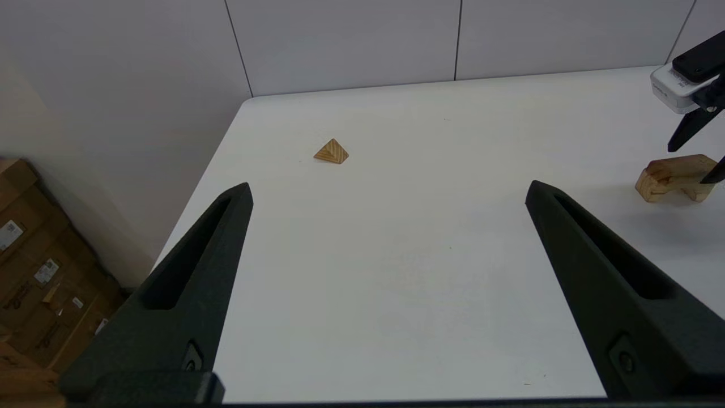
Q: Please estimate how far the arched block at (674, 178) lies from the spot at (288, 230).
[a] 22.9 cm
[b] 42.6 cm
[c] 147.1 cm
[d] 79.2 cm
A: b
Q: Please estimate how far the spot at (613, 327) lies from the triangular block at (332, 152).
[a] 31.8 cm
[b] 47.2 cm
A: b
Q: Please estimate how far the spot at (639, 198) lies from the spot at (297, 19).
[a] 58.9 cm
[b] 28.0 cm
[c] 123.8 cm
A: a
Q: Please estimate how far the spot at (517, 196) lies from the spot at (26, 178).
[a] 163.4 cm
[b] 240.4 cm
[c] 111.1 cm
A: c
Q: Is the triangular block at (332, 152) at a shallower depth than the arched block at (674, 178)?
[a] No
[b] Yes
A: a
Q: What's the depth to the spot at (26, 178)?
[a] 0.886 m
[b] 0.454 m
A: a
